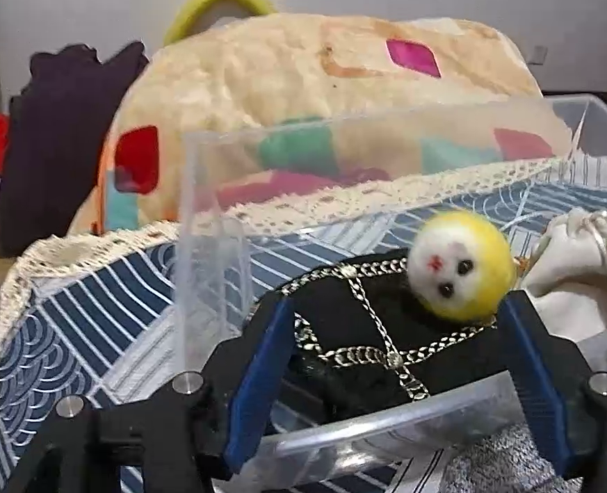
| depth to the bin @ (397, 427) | 11 centimeters. |
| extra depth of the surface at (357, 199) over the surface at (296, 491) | 10 centimeters. |
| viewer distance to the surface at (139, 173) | 52 centimeters. |
